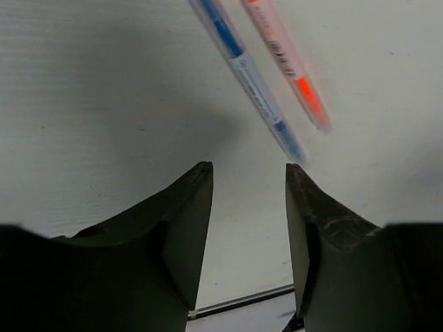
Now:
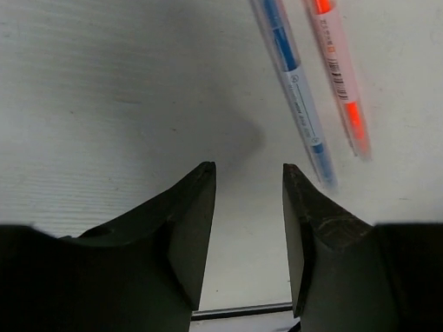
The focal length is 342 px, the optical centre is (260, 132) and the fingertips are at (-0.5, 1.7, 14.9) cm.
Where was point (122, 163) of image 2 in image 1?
[99, 170]
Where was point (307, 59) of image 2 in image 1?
[251, 44]
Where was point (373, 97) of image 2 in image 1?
[320, 71]
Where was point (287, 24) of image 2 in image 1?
[226, 15]
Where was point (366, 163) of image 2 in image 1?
[329, 135]
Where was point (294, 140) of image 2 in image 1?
[256, 121]
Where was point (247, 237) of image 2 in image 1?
[235, 225]
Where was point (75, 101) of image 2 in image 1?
[42, 116]
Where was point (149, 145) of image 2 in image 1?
[122, 148]
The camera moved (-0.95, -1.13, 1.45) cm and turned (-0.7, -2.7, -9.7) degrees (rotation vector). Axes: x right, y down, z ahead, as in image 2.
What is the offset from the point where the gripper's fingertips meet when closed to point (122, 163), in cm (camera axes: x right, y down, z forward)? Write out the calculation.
Same point in image 1: (99, 170)
Lens distortion: small
Corrected for the turn = (99, 170) rotated by (0.7, 2.7, 9.7) degrees = (115, 139)
Parallax in y = 139 - 163 = -24 px
Pixels from centre = 139 - 132 = 7 px
Depth = (focal length × move down - pixels from centre × move ahead) / parallax = (342 × (-1.13) - 7 × 1.45) / (-24) = (-386.46 - 10.15) / (-24) = -396.61 / (-24) = 16.5 cm
Right of the camera = (x - centre x) × depth / focal length = (122 - 260) × 16.5 / 342 = -6.7 cm
Down from the camera = (y - centre y) × depth / focal length = (163 - 132) × 16.5 / 342 = 1.5 cm
From the fingertips = (right, down, depth) - fingertips = (-6.7, 1.5, 16.5) - (-0.5, 1.7, 14.9) = (-6.2, -0.2, 1.6) cm
Between the fingers? no
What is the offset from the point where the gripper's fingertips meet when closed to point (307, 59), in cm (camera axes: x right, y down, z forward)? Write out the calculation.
Same point in image 1: (251, 44)
Lens distortion: small
Corrected for the turn = (251, 44) rotated by (0.7, 2.7, 9.7) degrees = (282, 41)
Parallax in x = 282 - 307 = -25 px
Pixels from centre = 282 - 260 = 22 px
Depth = (focal length × move right - pixels from centre × move ahead) / parallax = (342 × (-0.95) - 22 × 1.45) / (-25) = (-324.9 - 31.9) / (-25) = -356.8 / (-25) = 14.3 cm
Right of the camera = (x - centre x) × depth / focal length = (307 - 260) × 14.3 / 342 = 2.0 cm
Down from the camera = (y - centre y) × depth / focal length = (59 - 132) × 14.3 / 342 = -3.1 cm
From the fingertips = (right, down, depth) - fingertips = (2.0, -3.1, 14.3) - (-0.5, 1.7, 14.9) = (2.5, -4.8, -0.6) cm
Between the fingers? no
